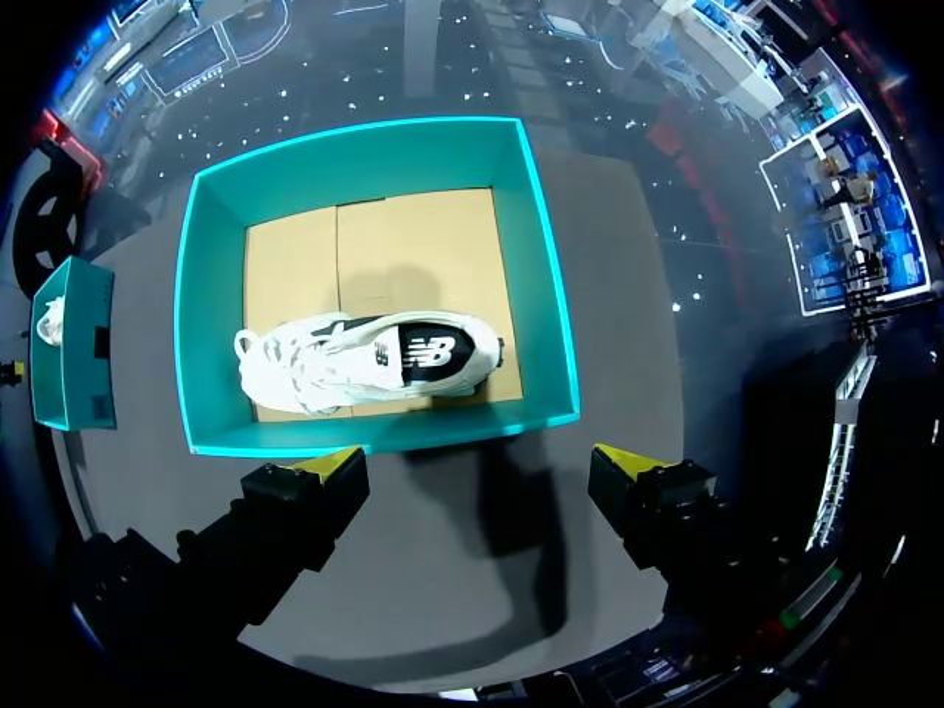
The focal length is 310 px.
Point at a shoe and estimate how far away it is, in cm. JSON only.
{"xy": [326, 362], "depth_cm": 26.5}
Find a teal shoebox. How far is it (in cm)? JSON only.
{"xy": [375, 161], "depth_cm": 29.4}
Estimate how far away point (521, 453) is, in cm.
38.0
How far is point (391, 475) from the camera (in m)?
0.350
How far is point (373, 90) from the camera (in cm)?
39.1
